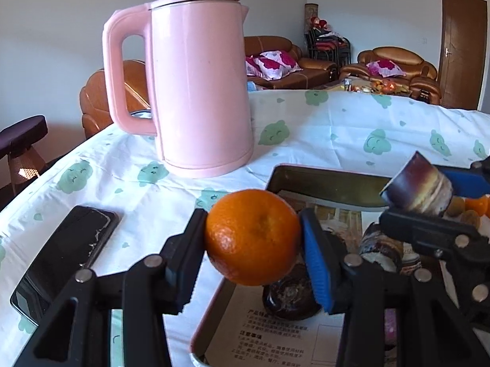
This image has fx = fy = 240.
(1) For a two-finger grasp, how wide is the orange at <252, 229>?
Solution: roughly 41 mm
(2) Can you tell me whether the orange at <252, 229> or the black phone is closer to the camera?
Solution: the orange
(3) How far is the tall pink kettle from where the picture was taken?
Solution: roughly 284 mm
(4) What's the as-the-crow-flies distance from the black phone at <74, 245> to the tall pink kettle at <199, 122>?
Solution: roughly 202 mm
